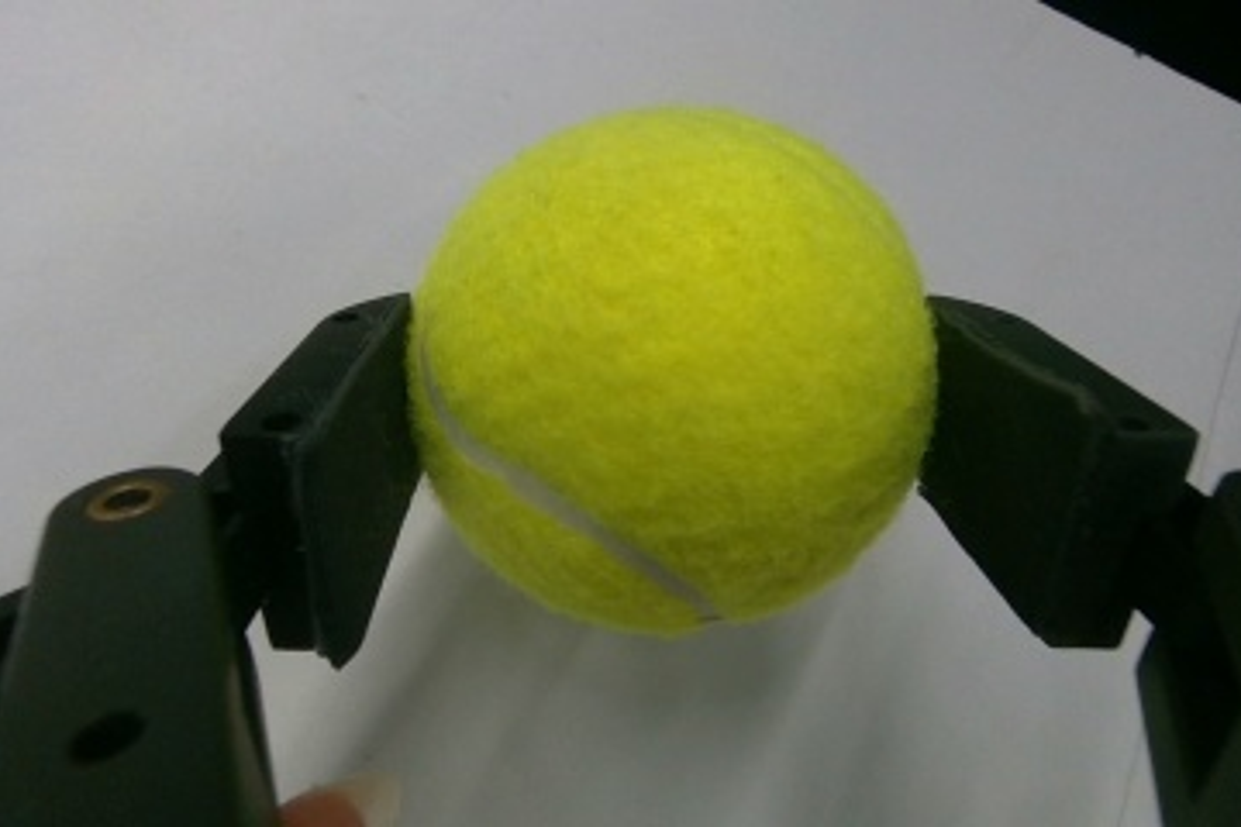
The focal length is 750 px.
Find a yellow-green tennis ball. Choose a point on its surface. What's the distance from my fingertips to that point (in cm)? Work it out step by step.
Where the fingertips would meet: at (649, 381), depth ≈ 10.8 cm
Yellow-green tennis ball: at (673, 349), depth ≈ 6.4 cm
Ahead = object depth − fingertip depth = 6.4 − 10.8 = -4.4 cm
Right of the fingertips ≈ 0.0 cm
Down from the fingertips ≈ -0.1 cm
Straight-line distance = √(ahead² + right² + down²) = √((-4.4)² + 0.0² + (-0.1)²) = 4.4 cm
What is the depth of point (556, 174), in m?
0.072
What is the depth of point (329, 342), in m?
0.090
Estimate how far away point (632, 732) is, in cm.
12.2
